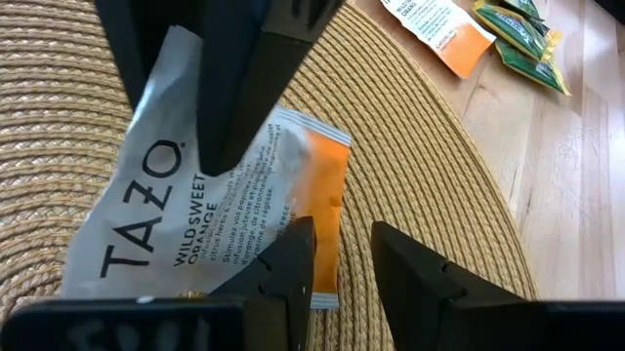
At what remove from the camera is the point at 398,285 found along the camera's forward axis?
0.269 ft

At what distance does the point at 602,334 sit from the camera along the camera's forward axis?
0.04 metres

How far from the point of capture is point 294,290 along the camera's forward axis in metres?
0.07

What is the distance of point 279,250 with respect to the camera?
80 millimetres

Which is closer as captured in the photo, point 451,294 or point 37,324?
point 37,324

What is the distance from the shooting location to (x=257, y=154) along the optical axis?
0.287 feet

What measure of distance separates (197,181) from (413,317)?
0.201 feet

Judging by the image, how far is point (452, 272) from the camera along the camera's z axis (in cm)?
7.0

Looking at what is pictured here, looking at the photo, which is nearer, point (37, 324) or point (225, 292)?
point (37, 324)

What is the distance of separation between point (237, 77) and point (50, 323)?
0.140ft

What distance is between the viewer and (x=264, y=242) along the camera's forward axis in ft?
0.29

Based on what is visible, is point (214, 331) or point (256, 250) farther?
point (256, 250)

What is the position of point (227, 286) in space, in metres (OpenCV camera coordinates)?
(-0.018, 0.022, 0.064)

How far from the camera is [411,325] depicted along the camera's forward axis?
7.5 centimetres

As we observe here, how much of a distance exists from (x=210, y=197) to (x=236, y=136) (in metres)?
0.02

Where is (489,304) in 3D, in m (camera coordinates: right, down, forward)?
(0.027, 0.020, 0.048)

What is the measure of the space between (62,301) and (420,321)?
2.55 inches

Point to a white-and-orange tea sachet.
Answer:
(167, 214)
